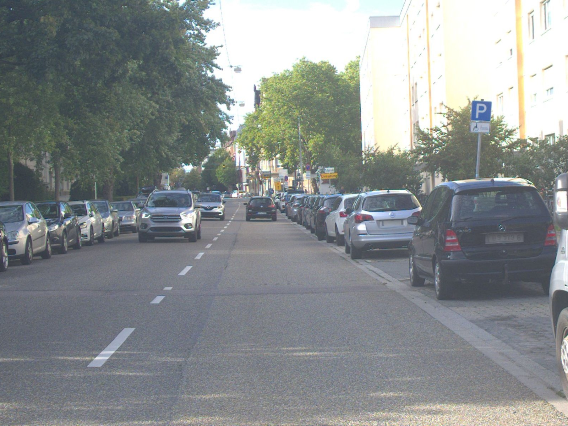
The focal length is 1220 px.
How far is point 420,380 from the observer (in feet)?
31.5

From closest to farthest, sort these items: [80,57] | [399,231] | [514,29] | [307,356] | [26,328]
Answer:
[307,356]
[26,328]
[399,231]
[80,57]
[514,29]

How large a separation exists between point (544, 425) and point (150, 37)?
99.7 ft

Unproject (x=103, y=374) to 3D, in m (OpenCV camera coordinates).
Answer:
(-1.51, 1.35, 10.23)

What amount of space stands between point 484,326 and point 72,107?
32.2 m

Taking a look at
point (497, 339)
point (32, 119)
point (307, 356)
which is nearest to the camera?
point (307, 356)

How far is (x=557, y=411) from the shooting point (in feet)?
27.2

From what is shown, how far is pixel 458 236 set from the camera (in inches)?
615

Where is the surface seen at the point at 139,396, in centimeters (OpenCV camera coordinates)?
(-109, 137, 917)

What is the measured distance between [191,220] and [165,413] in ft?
99.3

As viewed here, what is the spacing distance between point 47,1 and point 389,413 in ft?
94.5

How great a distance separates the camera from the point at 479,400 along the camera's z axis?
878 cm

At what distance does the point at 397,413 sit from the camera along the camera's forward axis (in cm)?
839

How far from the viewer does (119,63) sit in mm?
35068

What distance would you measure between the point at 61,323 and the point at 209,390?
5.28 metres

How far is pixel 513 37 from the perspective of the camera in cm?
6219

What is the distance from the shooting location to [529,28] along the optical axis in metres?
57.0

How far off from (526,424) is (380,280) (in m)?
13.0

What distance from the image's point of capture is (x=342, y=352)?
11.7 m

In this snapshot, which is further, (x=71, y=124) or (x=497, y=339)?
(x=71, y=124)

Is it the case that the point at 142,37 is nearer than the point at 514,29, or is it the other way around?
the point at 142,37

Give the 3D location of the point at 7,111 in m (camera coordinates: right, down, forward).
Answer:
(-11.82, -4.33, 52.28)

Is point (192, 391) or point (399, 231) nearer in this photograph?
point (192, 391)
